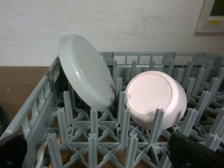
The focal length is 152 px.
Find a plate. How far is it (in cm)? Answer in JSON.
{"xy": [87, 70], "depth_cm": 28.7}
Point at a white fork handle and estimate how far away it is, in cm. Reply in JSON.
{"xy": [41, 153], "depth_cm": 25.4}
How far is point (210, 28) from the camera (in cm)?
55.8
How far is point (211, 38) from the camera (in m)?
0.591
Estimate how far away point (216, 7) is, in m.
0.525
